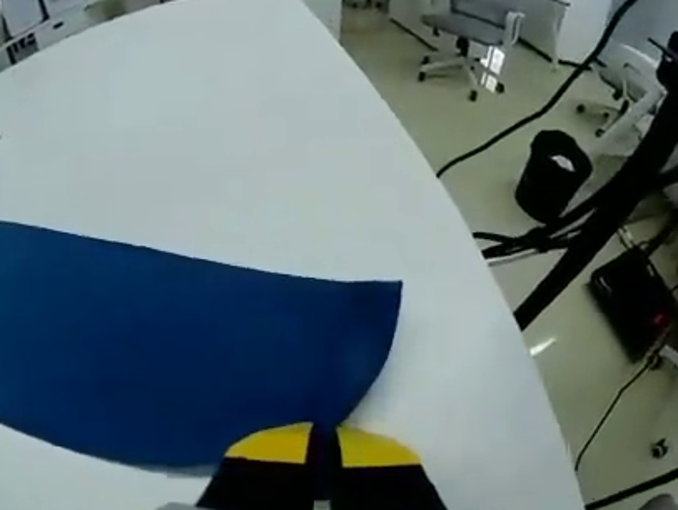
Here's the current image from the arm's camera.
the spot at x=558, y=59 camera depth: 261.8 cm.
far object the blue sleeve at pixel x=151, y=348 vs the black bin at pixel x=550, y=183: The black bin.
camera depth of the white table at pixel x=202, y=116: 26.5 cm.
camera range to the spot at x=568, y=12: 231.9 cm.
camera depth of the spot at x=247, y=69: 32.0 cm.
spatial distance the white table at pixel x=202, y=116 to the blue sleeve at pixel x=151, y=348: 20.5 cm.
